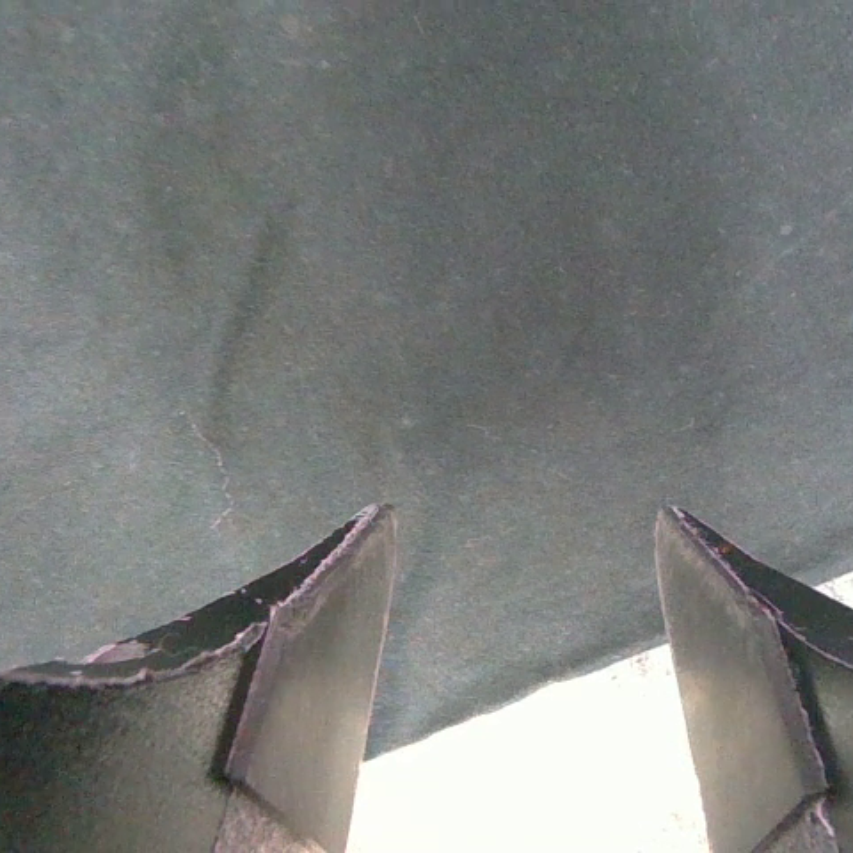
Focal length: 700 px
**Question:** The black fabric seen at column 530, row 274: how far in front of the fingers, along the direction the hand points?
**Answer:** Around 39 mm forward.

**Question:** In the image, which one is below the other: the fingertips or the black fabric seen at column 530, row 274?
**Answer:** The fingertips appear below the black fabric seen at column 530, row 274 in the image.

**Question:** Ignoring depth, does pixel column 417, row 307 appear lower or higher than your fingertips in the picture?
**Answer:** Pixel column 417, row 307 is higher in the picture.

